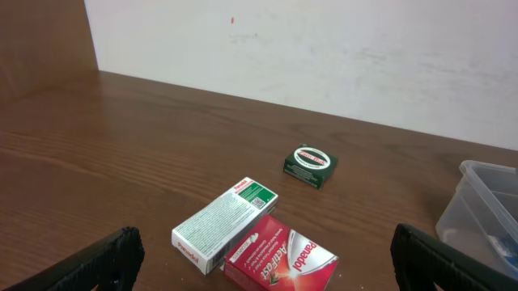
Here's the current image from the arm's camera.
The physical width of the dark green box comes out to 66 millimetres.
In camera coordinates, the dark green box has a depth of 383 millimetres.
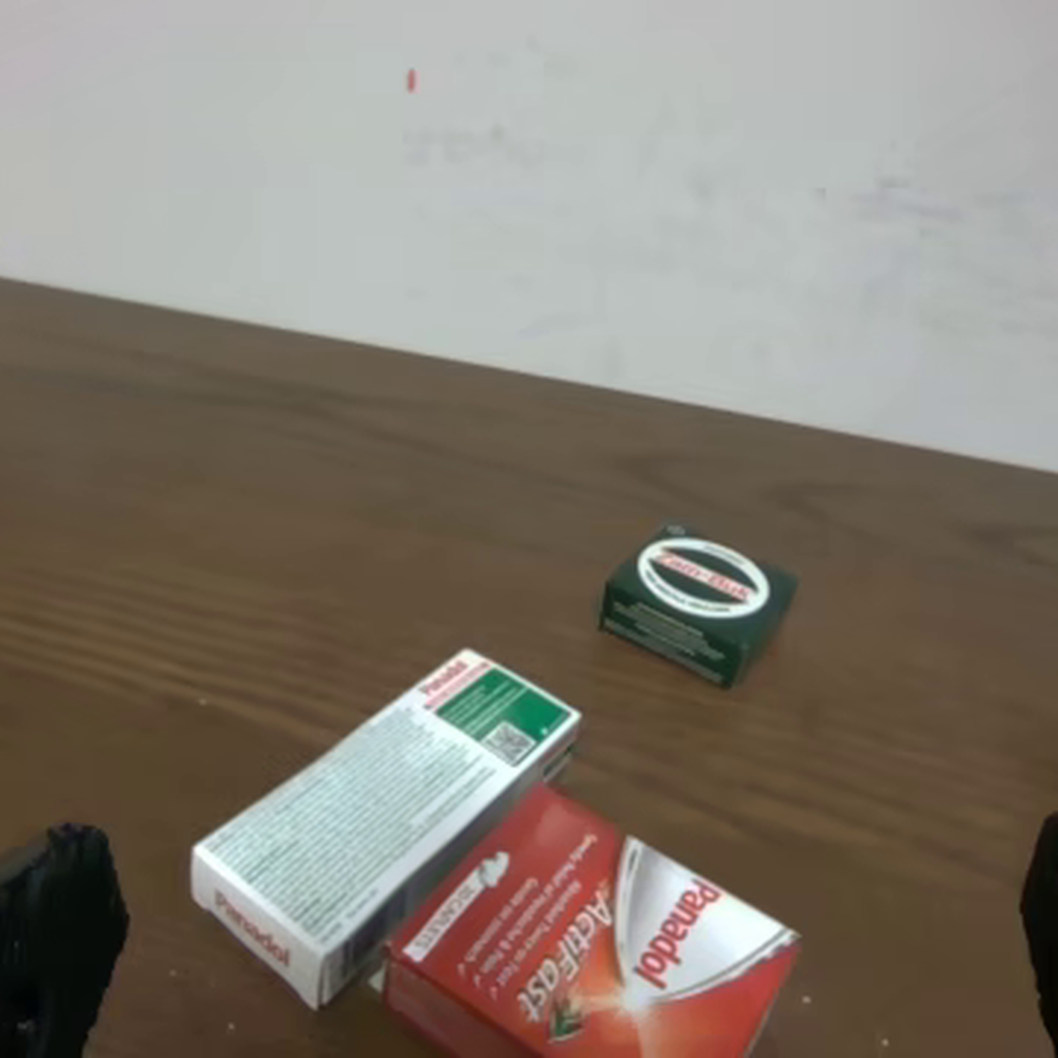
In camera coordinates, the dark green box has a depth of 389 millimetres.
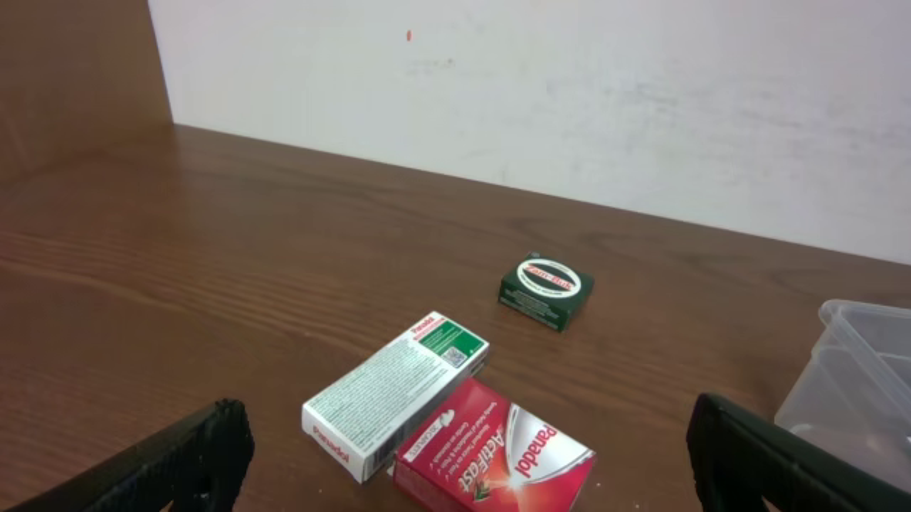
In camera coordinates, the dark green box has a depth of 383 millimetres.
